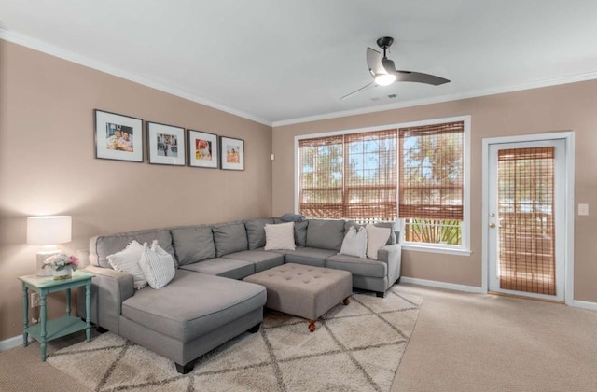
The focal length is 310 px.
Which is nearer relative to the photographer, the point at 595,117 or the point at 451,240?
the point at 595,117

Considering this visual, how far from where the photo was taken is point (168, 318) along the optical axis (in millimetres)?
2232

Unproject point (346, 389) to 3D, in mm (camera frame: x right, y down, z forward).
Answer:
(323, 1303, 2084)

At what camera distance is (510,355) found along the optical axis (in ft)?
8.29

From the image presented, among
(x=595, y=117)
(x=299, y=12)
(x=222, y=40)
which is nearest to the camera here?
(x=299, y=12)

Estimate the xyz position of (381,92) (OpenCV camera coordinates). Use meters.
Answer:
(1.11, -1.38, 4.16)

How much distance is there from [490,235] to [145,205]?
4.39 m

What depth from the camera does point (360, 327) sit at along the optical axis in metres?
3.04

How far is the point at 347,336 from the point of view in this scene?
2.84m

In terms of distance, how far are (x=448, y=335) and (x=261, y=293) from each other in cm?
177

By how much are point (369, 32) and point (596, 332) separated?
11.4ft

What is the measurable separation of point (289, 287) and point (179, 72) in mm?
2654

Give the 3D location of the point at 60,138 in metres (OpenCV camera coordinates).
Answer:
(-2.27, -0.55, 2.95)

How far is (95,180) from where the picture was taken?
3.21m

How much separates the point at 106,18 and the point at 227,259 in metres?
2.72

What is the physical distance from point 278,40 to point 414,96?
2.38 metres

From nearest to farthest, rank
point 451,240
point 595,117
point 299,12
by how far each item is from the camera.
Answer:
point 299,12 < point 595,117 < point 451,240

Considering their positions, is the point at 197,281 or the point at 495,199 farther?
the point at 495,199

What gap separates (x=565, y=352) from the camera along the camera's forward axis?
2564mm

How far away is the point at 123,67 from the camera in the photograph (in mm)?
3344

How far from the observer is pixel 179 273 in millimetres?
3244

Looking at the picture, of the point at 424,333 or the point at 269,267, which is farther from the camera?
the point at 269,267

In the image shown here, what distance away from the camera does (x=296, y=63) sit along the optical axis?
3238 millimetres
